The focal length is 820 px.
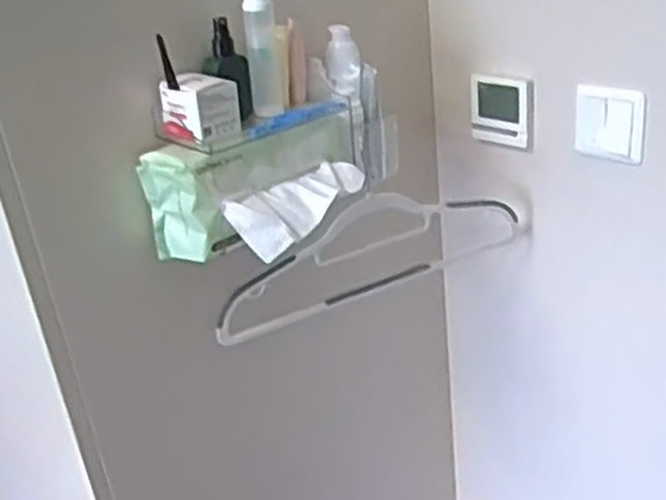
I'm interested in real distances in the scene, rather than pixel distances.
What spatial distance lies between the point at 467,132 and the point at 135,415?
559mm

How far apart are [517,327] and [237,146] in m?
0.561

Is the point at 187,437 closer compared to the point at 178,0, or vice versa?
the point at 178,0

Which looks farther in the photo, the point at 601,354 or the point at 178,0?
the point at 601,354

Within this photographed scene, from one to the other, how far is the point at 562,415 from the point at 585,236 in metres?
0.325

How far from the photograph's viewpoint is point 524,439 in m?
1.288

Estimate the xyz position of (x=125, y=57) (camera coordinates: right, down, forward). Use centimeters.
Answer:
(-19.5, -18.1, 78.4)

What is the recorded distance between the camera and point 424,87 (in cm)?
109.3

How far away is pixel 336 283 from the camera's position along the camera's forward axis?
3.168ft

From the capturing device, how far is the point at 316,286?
0.952 m

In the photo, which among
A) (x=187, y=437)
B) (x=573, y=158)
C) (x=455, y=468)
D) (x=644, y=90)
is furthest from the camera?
(x=455, y=468)

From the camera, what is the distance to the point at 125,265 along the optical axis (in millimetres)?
858

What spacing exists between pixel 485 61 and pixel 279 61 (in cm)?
30.5

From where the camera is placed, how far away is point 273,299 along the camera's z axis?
941 mm

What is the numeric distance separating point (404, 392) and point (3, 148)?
0.792 m

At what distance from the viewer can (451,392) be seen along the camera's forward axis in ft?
4.418

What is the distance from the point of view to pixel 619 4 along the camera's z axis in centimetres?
88.6

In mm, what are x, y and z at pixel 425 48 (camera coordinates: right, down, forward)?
(123, -265, 1078)

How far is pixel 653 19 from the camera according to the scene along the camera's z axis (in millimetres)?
862

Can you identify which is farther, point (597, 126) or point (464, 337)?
point (464, 337)

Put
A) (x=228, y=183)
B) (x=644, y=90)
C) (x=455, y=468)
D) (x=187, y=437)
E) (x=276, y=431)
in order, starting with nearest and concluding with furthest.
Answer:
1. (x=228, y=183)
2. (x=644, y=90)
3. (x=187, y=437)
4. (x=276, y=431)
5. (x=455, y=468)

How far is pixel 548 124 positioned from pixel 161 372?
1.837 feet

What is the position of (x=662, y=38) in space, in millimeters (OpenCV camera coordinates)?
(353, -226, 860)
